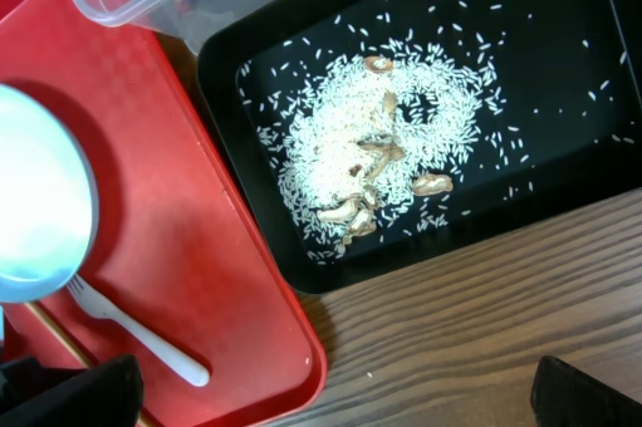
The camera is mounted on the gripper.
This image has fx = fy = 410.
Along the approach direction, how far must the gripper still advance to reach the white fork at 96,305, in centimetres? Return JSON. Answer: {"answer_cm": 22.6}
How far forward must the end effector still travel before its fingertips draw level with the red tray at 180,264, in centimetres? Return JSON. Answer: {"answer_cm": 22.7}
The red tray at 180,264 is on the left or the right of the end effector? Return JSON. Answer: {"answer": "left"}
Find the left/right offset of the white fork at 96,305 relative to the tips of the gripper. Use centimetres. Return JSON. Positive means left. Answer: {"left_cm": 21.7}
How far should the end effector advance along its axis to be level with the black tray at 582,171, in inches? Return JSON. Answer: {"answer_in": 7.6}
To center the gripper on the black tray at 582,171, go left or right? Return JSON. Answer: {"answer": "right"}
